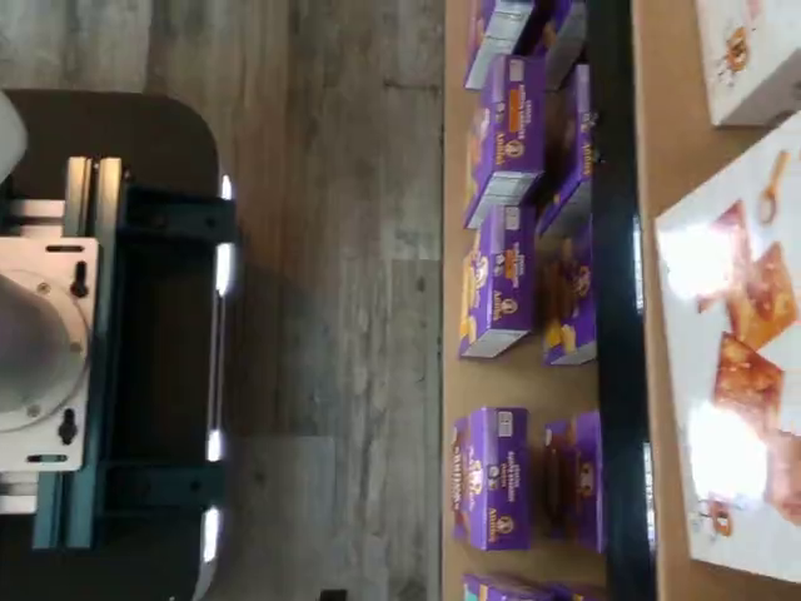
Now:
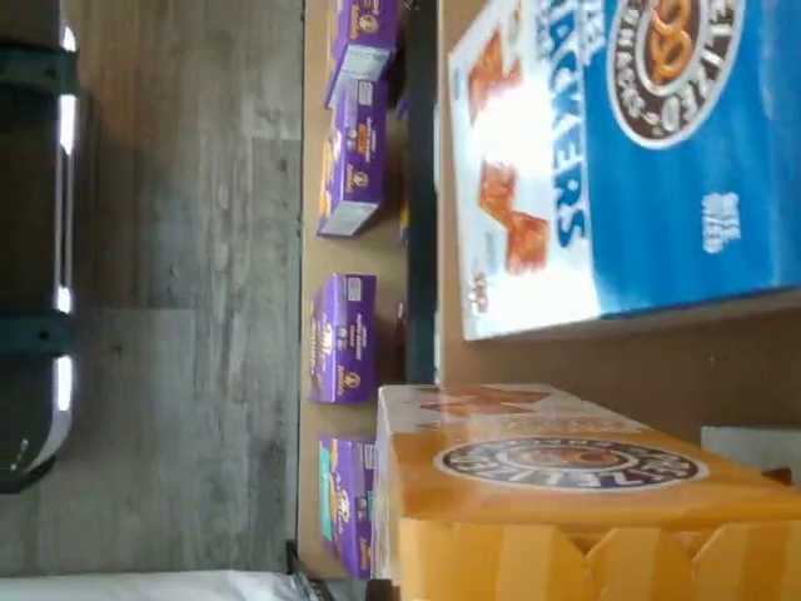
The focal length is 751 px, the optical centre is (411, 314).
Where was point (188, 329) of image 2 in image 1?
[328, 457]
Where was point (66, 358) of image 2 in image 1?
[215, 509]
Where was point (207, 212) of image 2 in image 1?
[347, 336]
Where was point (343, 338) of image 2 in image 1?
[494, 478]
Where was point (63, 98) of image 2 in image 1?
[220, 246]
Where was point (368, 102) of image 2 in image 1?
[515, 227]
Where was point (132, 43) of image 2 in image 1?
[278, 176]
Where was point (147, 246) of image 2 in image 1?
[289, 371]
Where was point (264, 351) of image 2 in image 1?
[404, 479]
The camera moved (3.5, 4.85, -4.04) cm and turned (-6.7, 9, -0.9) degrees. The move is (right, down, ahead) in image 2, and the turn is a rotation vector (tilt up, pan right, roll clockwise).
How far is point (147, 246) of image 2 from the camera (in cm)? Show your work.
Match in image 1: (289, 371)
Lens distortion: small
Corrected for the turn = (289, 371) rotated by (6.7, -9, 0.9) degrees = (164, 280)
Shift in y = 280 − 246 = 34 px
Pixels from centre = 280 − 314 = -34 px
Depth = (focal length × move down − pixels from centre × move ahead) ÷ shift = (751 × 4.85 − (-34) × (-4.04)) ÷ 34 = (3642.35 − 137.36) ÷ 34 = 3504.99 ÷ 34 = 103.1 cm
